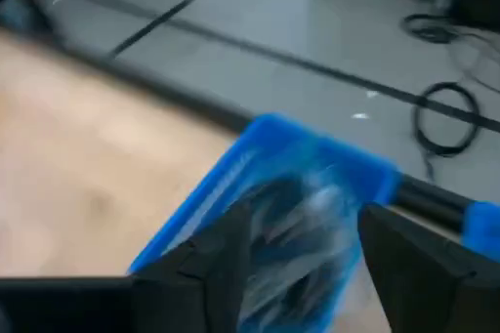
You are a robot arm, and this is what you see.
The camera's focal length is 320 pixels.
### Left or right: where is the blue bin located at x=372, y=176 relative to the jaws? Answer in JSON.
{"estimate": "right"}

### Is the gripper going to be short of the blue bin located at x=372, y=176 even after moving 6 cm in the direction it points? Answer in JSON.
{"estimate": true}

